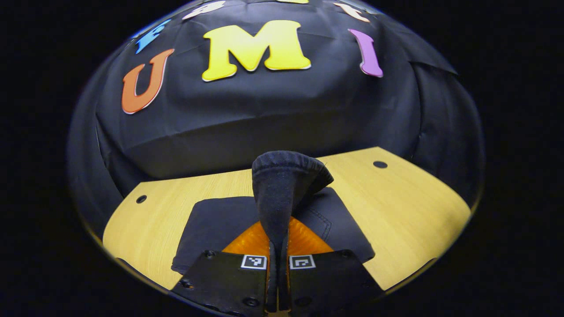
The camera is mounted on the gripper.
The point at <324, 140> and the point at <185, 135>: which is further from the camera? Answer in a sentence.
Between the point at <324, 140> and the point at <185, 135>, the more distant from the lens is the point at <324, 140>.

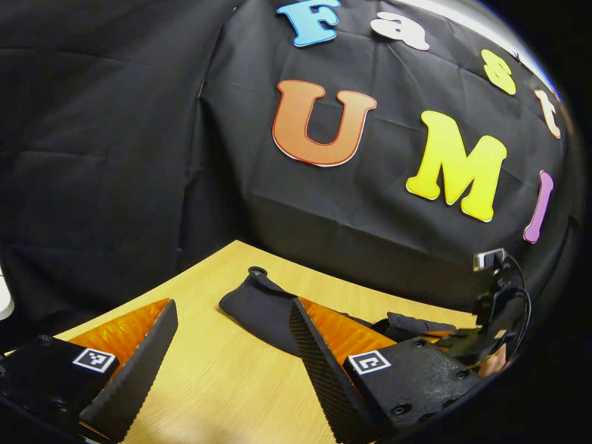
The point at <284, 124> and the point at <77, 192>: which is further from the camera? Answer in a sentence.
Between the point at <284, 124> and the point at <77, 192>, the more distant from the lens is the point at <284, 124>.

